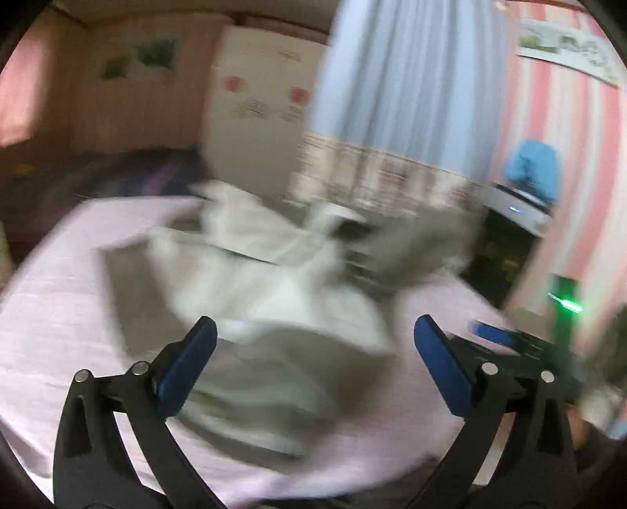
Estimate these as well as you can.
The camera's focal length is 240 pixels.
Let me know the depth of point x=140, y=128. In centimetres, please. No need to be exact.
Maybe 232 cm.
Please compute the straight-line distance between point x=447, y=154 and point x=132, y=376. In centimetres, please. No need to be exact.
My estimate is 115 cm.
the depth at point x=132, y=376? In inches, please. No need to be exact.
It's 2 in away.
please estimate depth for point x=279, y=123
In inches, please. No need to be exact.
101 in or so.
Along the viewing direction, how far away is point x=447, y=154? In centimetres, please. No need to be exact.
Estimated at 89 cm.
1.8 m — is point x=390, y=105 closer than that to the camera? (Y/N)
Y
